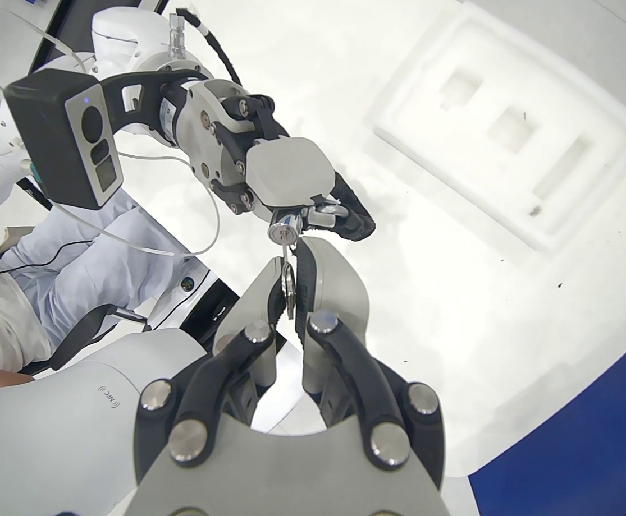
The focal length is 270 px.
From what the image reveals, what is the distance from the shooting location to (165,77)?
191 mm

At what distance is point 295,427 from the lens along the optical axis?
3.974 feet

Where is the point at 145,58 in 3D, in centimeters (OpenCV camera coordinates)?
(-13.4, -15.9, 19.6)

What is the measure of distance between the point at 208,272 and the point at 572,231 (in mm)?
830

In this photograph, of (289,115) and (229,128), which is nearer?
(229,128)

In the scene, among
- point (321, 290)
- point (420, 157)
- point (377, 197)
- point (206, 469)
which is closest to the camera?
point (206, 469)

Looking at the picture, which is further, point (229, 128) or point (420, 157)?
point (420, 157)

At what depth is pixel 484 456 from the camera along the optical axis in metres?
0.453

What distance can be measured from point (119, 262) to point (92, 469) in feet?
1.635

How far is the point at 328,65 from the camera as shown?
1.414ft

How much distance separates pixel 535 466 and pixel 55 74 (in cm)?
71.0

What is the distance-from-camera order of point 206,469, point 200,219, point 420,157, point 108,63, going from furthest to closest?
point 200,219 → point 420,157 → point 108,63 → point 206,469

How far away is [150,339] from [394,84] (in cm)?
60.6

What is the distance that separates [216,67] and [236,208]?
42.1cm

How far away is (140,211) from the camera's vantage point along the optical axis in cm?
67.2

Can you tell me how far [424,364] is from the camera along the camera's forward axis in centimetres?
45.9

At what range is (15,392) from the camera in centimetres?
27.5

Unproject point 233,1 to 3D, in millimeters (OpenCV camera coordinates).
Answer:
(-142, -464, 446)

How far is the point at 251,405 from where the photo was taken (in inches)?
3.21

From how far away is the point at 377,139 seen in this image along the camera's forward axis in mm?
430

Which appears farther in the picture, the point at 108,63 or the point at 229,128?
the point at 108,63

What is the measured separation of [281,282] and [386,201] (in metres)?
0.368

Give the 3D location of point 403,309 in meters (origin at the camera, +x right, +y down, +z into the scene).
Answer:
(0.151, 0.088, 0.455)
